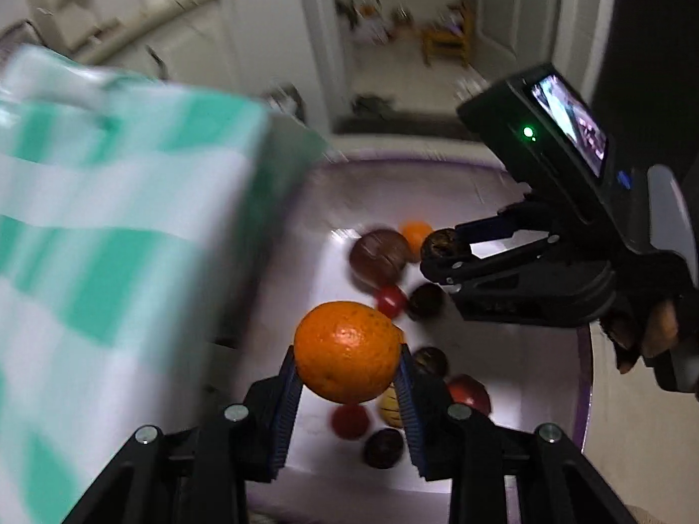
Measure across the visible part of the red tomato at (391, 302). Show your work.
True size ≈ 3.3 cm
Edges: (379, 290), (401, 312)
Apparent size = √((401 − 379)² + (312 − 290)²) = 31 px
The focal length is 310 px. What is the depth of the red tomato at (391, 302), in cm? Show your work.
Distance = focal length × true size / apparent size = 310 × 3.3 / 31 = 33.0 cm
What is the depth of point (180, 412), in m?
0.109
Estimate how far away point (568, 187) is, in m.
0.088
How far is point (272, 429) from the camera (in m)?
0.074
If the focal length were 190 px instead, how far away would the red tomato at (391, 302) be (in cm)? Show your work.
Distance = focal length × true size / apparent size = 190 × 3.3 / 31 = 20.2 cm
